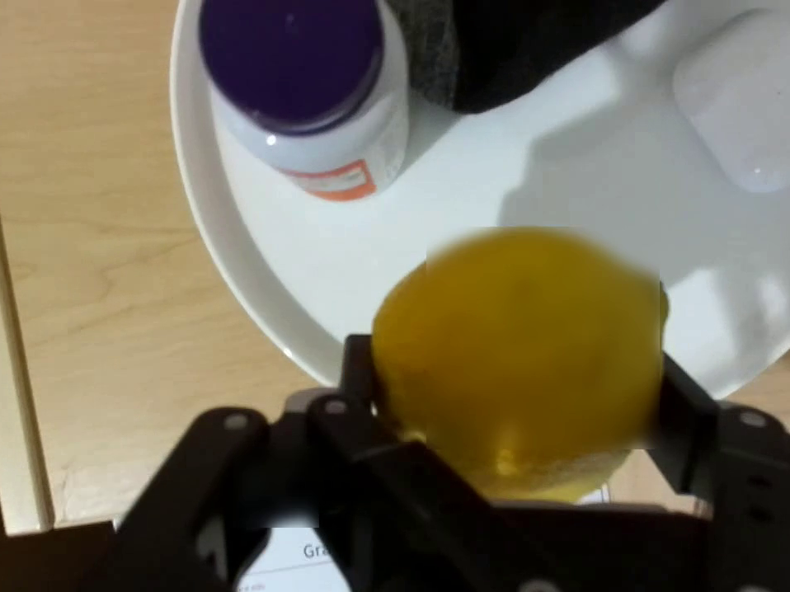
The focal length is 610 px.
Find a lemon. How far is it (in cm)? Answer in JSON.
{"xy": [520, 321], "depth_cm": 13.4}
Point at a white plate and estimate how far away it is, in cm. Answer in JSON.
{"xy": [477, 186], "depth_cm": 23.8}
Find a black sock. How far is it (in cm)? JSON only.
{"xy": [520, 49], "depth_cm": 21.5}
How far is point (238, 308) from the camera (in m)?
0.243
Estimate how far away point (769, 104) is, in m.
0.213
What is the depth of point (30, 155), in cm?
24.3
